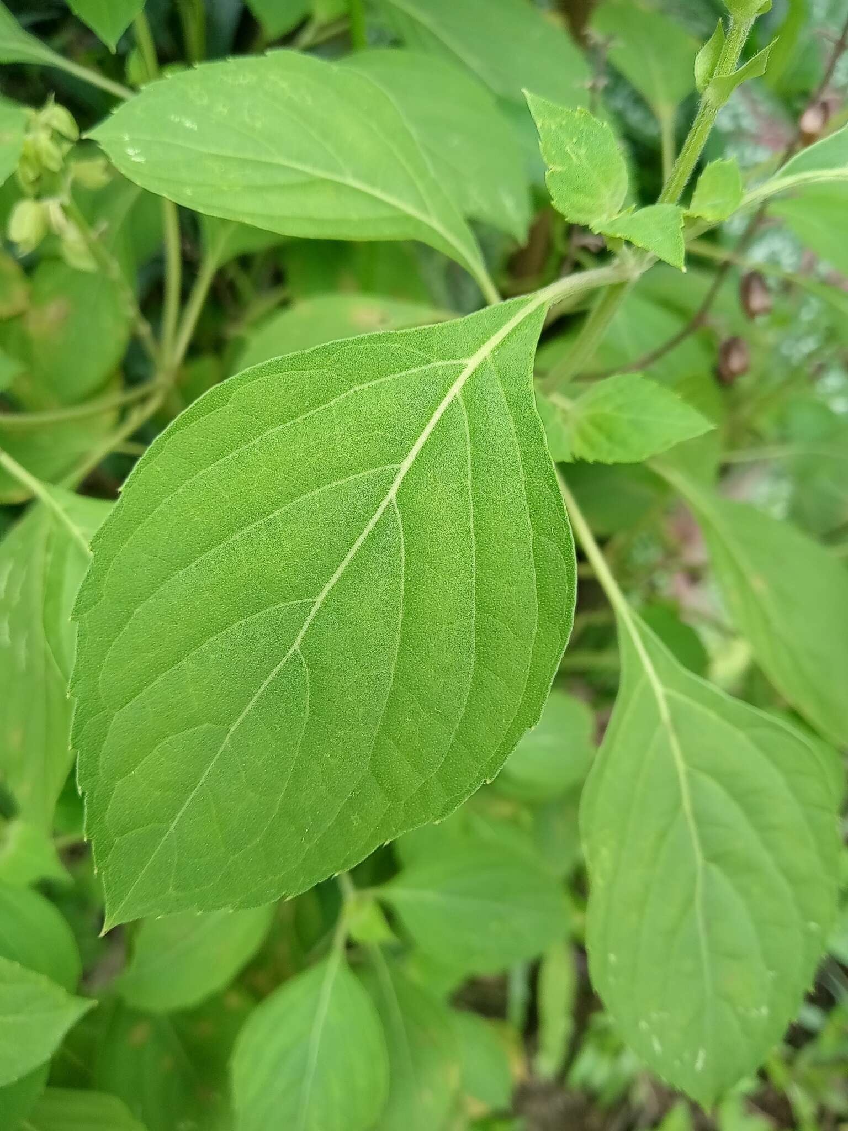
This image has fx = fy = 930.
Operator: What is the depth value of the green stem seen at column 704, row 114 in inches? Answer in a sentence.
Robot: The distance between the lens and the green stem seen at column 704, row 114 is 4.8 inches.
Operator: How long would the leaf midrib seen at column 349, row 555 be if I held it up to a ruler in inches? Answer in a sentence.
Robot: The physical length of the leaf midrib seen at column 349, row 555 comes to roughly 4.0 inches.
